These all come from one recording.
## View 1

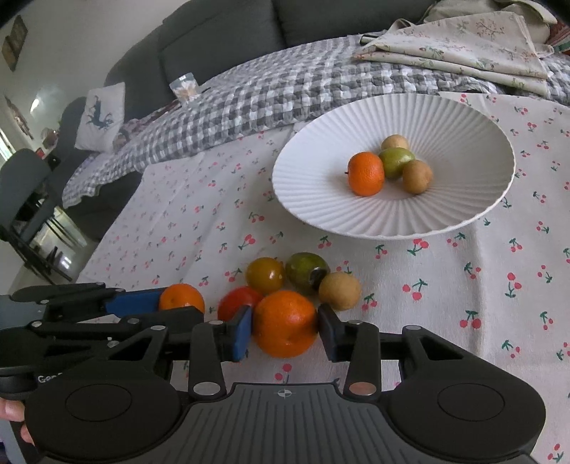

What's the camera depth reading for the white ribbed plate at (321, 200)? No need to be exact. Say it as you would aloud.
Twenty-one centimetres
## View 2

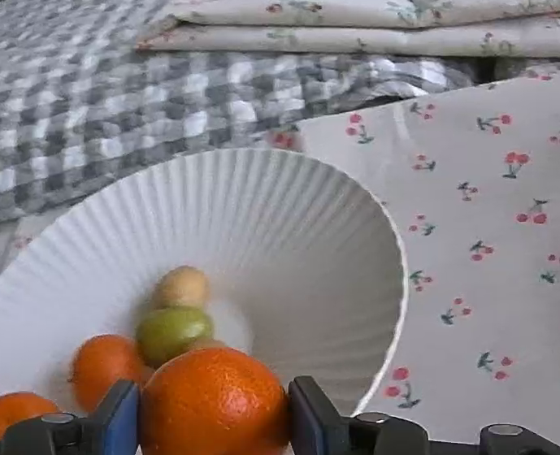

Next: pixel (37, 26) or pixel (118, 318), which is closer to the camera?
Pixel (118, 318)
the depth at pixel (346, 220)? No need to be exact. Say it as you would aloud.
Twenty-six centimetres
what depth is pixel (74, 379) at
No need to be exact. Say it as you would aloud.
Twenty-four centimetres
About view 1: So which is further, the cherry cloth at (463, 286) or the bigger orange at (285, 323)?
The cherry cloth
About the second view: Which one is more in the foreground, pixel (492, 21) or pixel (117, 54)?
Pixel (492, 21)
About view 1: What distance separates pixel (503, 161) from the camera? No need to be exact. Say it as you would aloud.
Fourteen centimetres
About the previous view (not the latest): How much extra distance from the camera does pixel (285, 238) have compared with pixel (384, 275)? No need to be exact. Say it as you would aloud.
Six centimetres
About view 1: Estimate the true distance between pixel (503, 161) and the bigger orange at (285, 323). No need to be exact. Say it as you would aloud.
Nineteen centimetres
